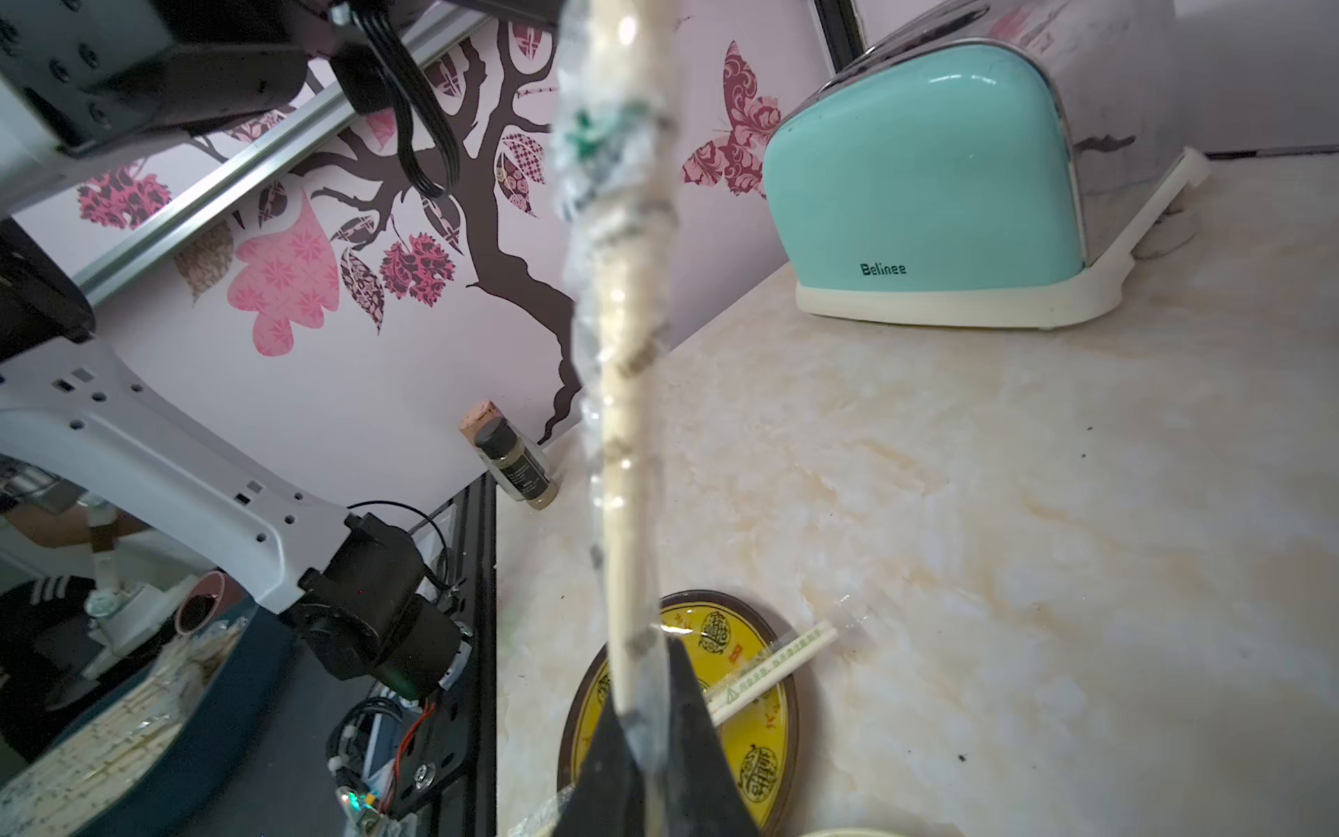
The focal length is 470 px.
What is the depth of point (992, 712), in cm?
20.8
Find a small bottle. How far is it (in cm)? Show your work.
Position in the image: (515, 464)
Opposite edges: (484, 425), (551, 500)
Size in the image = √((551 − 484)² + (500 − 425)²) = 101 px
Actual size ≈ 11.1 cm
Depth = focal length × actual size / size in the image = 470 × 11.1 / 101 = 51.7 cm
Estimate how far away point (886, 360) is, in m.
0.413
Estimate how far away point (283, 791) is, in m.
0.419
